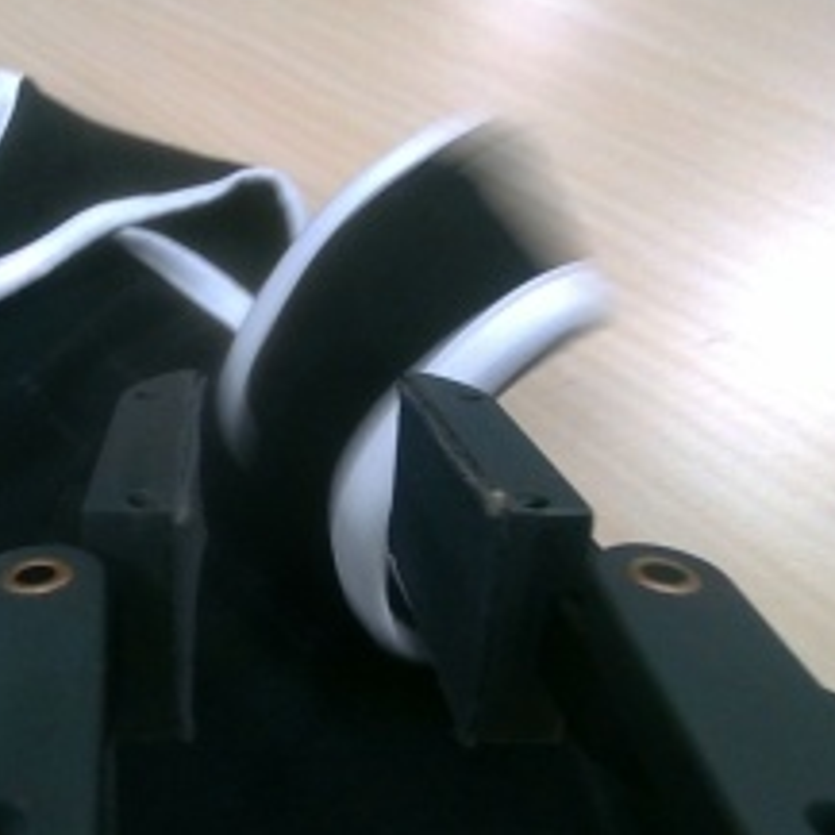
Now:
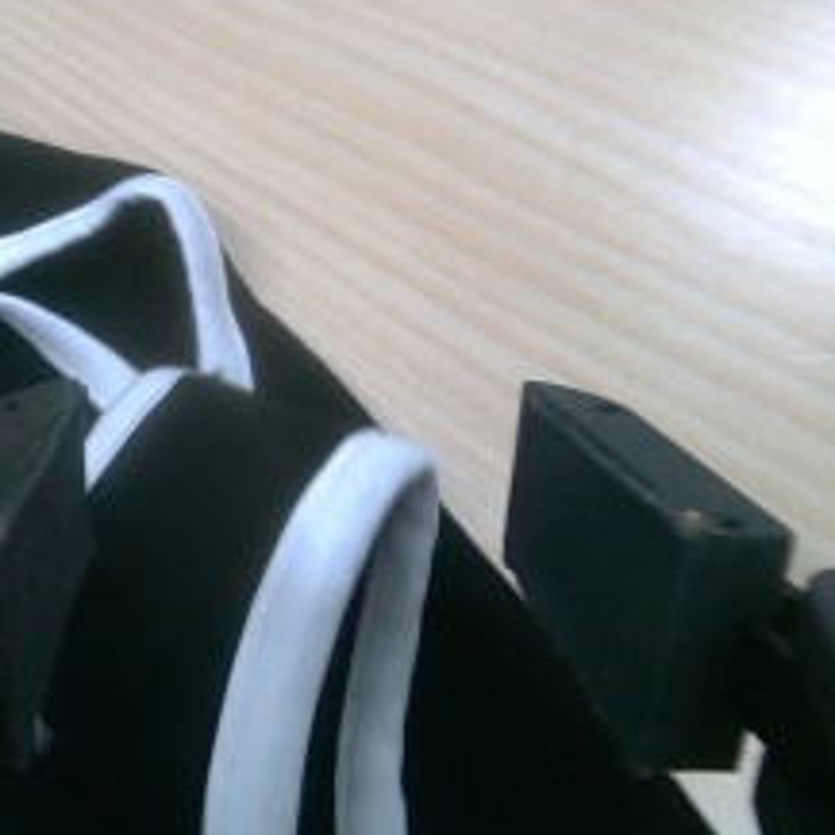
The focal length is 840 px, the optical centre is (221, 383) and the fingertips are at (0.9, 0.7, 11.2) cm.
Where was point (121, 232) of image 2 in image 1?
[233, 201]
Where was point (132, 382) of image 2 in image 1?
[249, 309]
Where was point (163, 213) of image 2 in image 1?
[270, 192]
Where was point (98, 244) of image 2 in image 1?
[215, 206]
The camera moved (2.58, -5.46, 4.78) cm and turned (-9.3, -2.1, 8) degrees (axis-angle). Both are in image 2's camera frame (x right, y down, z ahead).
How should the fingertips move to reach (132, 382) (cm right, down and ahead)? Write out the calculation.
In image 1: (249, 309)
Lens distortion: small
Without the rotation = (249, 309) rotated by (9.3, 2.1, -8) degrees = (260, 163)
Parallax in y = 163 − 382 = -219 px
Pixels from centre = 163 − 383 = -220 px
Depth = (focal length × move down − pixels from centre × move ahead) ÷ parallax = (840 × (-5.46) − (-220) × 4.78) ÷ (-219) = (-4586.4 − (-1051.6)) ÷ (-219) = -3534.8 ÷ (-219) = 16.1 cm
Right of the camera = (x − centre x) × depth ÷ focal length = (132 − 221) × 16.1 ÷ 840 = -1.7 cm
Down from the camera = (y − centre y) × depth ÷ focal length = (382 − 383) × 16.1 ÷ 840 = 0.0 cm
From the fingertips = (right, down, depth) − fingertips = (-1.7, 0.0, 16.1) − (0.9, 0.7, 11.2) = (-2.6, -0.7, 4.9) cm
Would closing now pinch that exact spot? no
